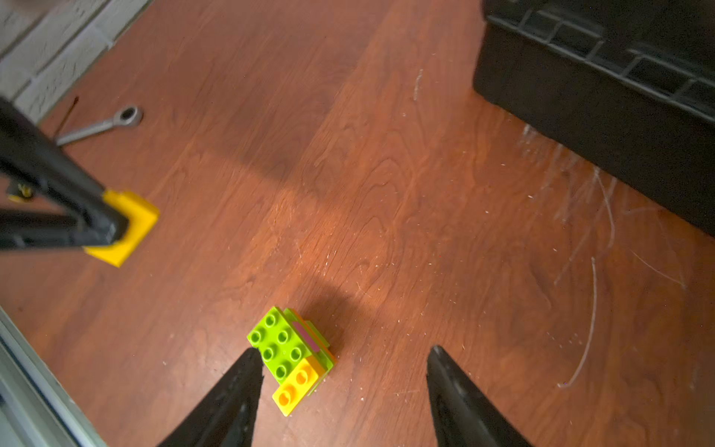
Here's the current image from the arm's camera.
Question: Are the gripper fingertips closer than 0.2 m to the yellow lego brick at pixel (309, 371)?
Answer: Yes

